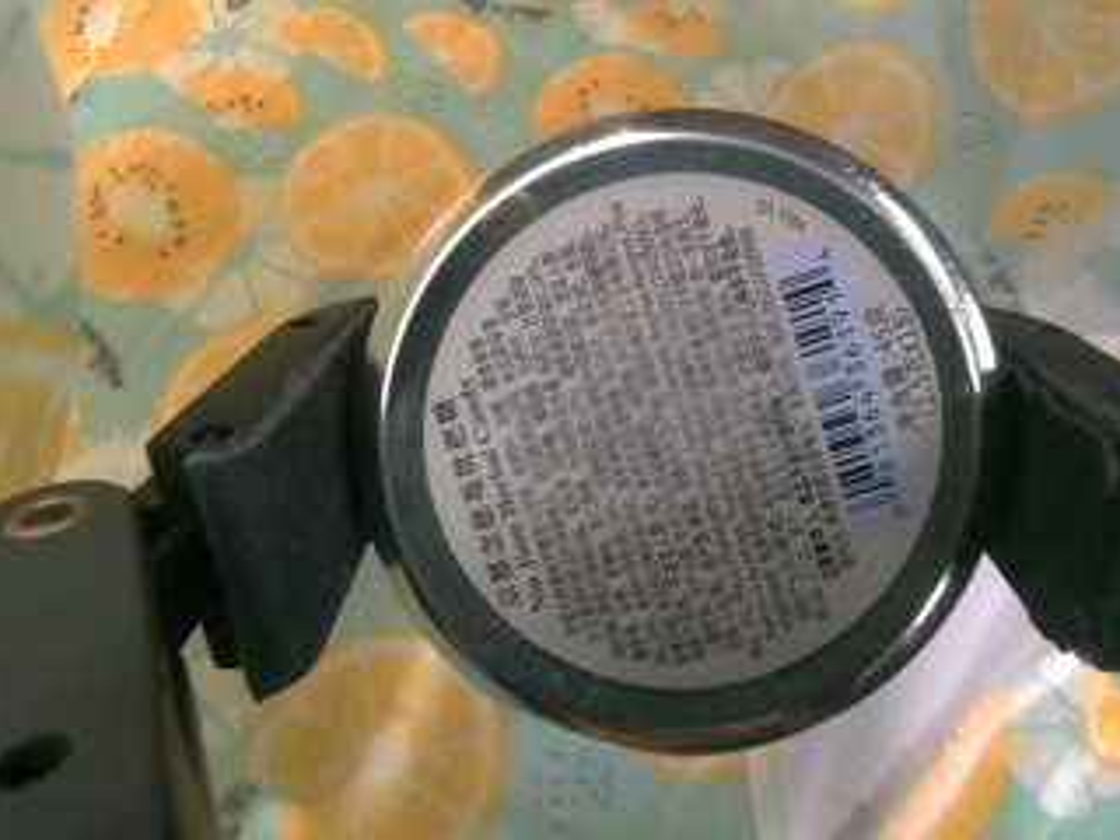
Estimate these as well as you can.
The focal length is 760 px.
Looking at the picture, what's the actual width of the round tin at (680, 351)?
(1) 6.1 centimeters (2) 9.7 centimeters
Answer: 1
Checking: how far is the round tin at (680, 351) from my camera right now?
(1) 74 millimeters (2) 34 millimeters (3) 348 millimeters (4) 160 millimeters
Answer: 1
